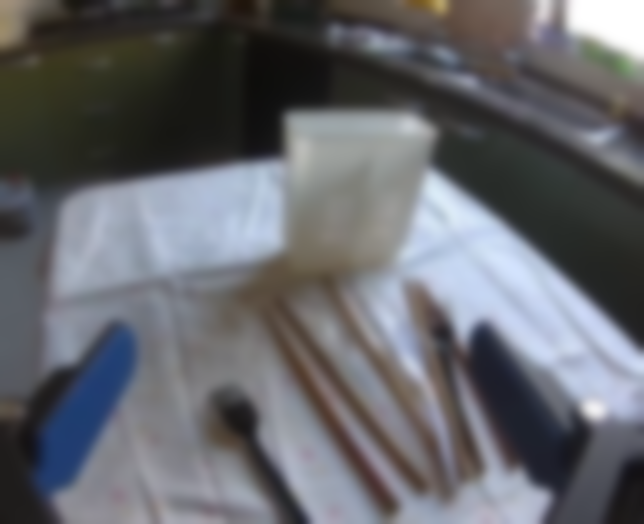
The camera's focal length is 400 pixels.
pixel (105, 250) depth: 416 millimeters.
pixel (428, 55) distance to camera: 1080 millimeters.
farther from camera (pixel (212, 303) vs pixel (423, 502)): Pixel (212, 303).
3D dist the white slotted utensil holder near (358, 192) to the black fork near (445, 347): 169 millimeters.
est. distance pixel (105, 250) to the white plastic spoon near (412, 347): 349 millimeters.
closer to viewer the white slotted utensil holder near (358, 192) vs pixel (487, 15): The white slotted utensil holder near (358, 192).
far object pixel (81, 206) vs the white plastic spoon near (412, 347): Pixel (81, 206).
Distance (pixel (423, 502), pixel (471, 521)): 41 millimeters.
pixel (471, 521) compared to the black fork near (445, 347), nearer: Pixel (471, 521).
